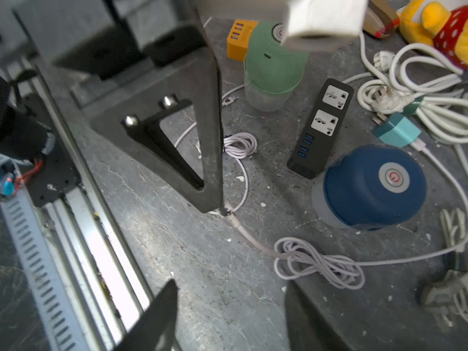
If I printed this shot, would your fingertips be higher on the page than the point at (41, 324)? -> Yes.
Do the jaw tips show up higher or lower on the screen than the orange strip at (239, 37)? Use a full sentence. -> In the picture, the jaw tips appear lower than the orange strip at (239, 37).
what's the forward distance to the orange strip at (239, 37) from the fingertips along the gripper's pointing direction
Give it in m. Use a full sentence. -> The approach-axis offset between the TCP and the orange strip at (239, 37) is 0.345m.
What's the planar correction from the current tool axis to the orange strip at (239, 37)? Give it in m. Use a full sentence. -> The sideways and vertical offset from the gripper's axis to the orange strip at (239, 37) is 0.007m right and 0.136m up.
